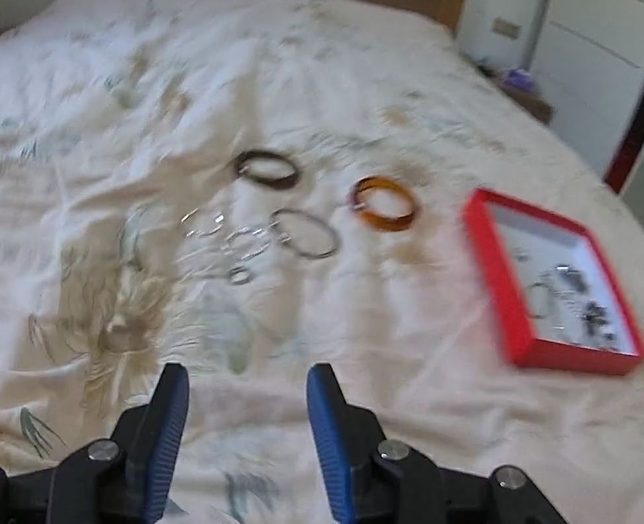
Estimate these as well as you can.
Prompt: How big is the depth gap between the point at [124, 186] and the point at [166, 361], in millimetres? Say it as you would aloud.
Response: Eighty-four millimetres.

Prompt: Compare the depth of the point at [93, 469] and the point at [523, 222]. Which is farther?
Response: The point at [523, 222].

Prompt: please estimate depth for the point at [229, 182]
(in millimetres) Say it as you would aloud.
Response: Four hundred twenty millimetres.

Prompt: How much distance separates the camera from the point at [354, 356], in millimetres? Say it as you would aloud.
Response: Two hundred eighty-nine millimetres.

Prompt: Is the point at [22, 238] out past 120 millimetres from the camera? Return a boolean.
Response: True

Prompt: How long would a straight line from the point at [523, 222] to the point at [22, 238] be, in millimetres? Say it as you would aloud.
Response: Five hundred forty-one millimetres.

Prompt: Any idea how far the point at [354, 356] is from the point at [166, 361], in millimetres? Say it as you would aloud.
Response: One hundred thirty-three millimetres.

